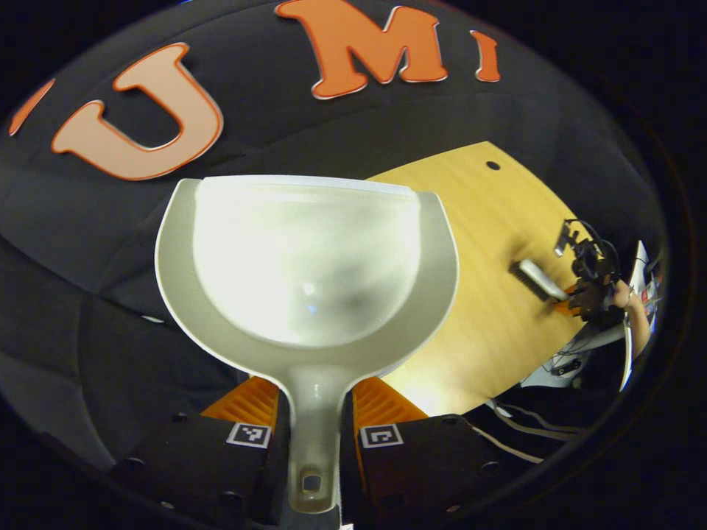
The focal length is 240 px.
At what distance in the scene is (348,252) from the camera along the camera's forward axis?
137mm

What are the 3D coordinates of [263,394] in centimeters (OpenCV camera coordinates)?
(-3.9, 7.0, 8.7)

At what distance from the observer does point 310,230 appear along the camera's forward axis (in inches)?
5.16

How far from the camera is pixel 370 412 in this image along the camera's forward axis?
0.08 m

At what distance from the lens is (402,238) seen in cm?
14.5

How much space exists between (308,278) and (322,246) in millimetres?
23

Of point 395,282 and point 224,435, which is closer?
point 224,435

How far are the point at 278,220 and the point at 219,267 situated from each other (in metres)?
0.04

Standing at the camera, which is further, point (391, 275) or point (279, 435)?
point (391, 275)

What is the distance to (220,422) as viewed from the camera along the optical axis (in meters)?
0.05

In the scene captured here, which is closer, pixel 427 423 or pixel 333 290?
pixel 427 423

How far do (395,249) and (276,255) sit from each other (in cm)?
7.2

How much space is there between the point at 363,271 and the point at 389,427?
96 mm

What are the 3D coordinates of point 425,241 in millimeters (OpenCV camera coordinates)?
(48, -17, 148)

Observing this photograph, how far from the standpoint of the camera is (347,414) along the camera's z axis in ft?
0.26

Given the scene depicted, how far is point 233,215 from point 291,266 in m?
0.05

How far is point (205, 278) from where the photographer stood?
110 millimetres

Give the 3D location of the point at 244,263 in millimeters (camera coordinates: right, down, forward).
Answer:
(-60, -1, 120)

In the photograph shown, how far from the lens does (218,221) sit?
117 mm

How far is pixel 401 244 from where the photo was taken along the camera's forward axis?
145 millimetres
